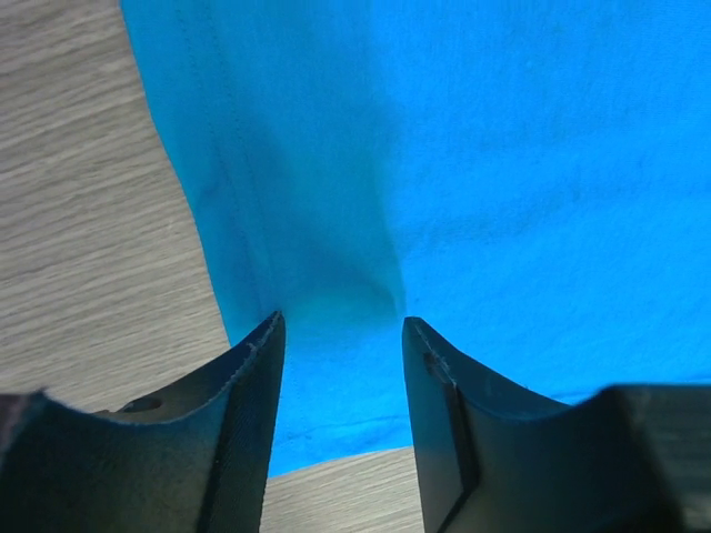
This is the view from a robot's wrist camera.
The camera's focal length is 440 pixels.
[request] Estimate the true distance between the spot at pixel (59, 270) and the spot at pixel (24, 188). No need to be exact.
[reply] 0.03 meters
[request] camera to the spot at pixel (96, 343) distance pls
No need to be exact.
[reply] 0.15 meters
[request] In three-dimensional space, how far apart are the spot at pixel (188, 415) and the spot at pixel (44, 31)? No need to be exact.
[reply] 0.11 meters
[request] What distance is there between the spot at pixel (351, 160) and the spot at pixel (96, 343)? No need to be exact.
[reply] 0.11 meters
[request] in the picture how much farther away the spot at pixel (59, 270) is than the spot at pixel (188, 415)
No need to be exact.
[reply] 0.07 meters
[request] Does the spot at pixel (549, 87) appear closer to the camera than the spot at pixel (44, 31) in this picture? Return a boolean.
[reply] False
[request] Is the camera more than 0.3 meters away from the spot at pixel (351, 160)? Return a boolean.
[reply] False
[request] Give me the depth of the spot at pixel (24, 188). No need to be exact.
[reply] 0.13 meters
